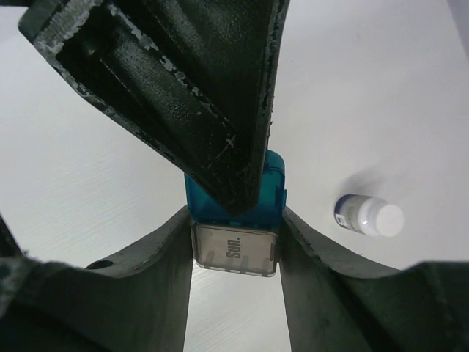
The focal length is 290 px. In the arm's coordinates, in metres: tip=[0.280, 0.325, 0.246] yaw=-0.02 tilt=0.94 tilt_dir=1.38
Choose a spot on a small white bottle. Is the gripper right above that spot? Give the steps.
Small white bottle: pixel (367, 215)
Where the gripper would land: (235, 210)
Offset right in the picture ~ 0.199 m
Offset up in the picture ~ -0.023 m
Picture right, in the arm's axes = (cos(yaw), sin(yaw)) = (cos(-0.02), sin(-0.02)) = (1.000, -0.020)
Picture up, in the arm's axes = (-sin(yaw), cos(yaw)) = (0.020, 1.000)
Move = offset right * picture right + offset up * picture up = 0.199 * (1.000, -0.020) + (-0.023) * (0.020, 1.000) = (0.199, -0.027) m
Goal = tip + move = (0.280, 0.325) + (0.199, -0.027) = (0.479, 0.298) m
Length of the move = sqrt(0.199**2 + (-0.027)**2) = 0.201 m
Lined up (within 0.02 m)? 0.201 >= 0.02, so no
